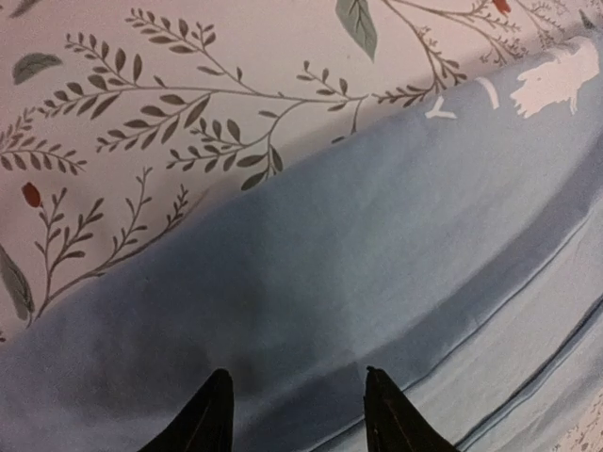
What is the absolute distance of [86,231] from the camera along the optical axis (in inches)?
3.53

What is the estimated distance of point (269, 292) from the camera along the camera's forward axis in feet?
0.34

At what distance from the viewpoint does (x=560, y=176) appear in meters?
0.14

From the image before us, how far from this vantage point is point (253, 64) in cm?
9.9

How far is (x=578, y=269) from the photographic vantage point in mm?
144

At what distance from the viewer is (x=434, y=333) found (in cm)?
12.0

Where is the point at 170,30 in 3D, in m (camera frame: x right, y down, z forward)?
(-0.044, -0.066, 0.092)

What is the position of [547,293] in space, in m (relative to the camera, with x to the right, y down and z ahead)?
(0.137, 0.039, 0.137)

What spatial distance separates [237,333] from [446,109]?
0.370 feet

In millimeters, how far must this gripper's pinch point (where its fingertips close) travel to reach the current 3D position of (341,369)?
24

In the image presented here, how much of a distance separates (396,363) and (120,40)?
159 mm

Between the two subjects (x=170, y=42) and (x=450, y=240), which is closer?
(x=170, y=42)

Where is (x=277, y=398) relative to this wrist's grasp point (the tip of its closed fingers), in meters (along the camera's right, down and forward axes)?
(-0.008, 0.013, 0.012)

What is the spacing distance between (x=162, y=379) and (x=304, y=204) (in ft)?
0.26

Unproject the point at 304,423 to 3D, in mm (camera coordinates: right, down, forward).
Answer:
(2, 79, 108)

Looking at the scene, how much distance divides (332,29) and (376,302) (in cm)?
10.2

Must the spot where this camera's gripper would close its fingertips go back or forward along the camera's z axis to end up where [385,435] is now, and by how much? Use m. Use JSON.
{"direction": "back", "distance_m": 0.024}

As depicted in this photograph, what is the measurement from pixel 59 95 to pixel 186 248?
0.234ft

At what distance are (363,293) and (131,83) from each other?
0.11m

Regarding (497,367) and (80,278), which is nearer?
(80,278)

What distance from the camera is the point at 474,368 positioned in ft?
0.42

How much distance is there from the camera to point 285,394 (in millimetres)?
106

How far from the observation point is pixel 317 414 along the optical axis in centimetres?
10.9

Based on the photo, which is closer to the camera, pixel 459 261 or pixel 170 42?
pixel 170 42

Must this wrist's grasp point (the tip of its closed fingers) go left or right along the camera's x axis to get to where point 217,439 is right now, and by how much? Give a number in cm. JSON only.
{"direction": "left", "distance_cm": 2.3}
